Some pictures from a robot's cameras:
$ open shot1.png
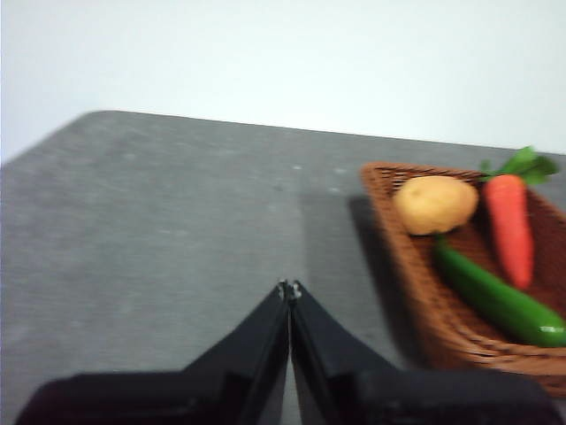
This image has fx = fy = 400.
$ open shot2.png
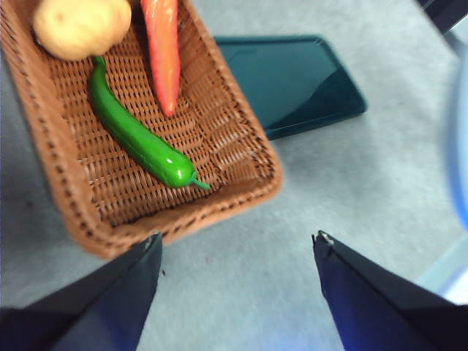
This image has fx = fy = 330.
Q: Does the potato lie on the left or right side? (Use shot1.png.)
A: Right
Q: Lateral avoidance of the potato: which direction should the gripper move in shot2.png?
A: Right
